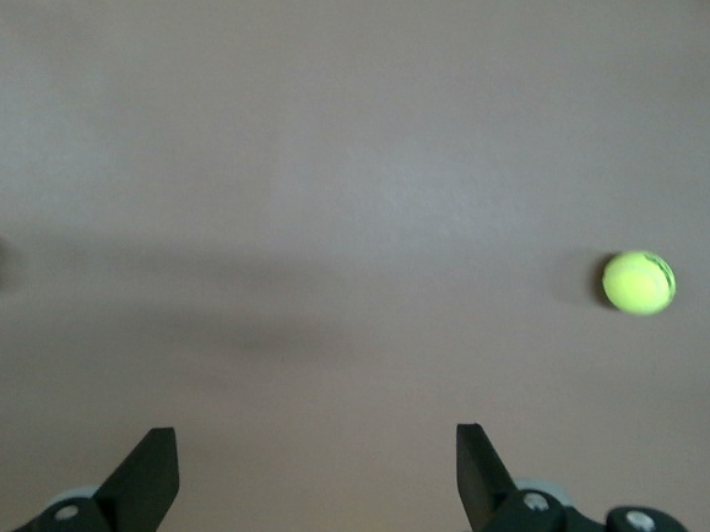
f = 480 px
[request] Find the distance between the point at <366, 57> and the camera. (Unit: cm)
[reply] approx. 51.8 cm
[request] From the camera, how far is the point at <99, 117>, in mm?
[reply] approx. 518 mm
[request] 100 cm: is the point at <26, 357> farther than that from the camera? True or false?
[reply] false
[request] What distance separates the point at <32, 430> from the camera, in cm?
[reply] approx. 54.8 cm
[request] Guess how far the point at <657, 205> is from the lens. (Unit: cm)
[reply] approx. 53.8 cm
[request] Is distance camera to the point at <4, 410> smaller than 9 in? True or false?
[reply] false
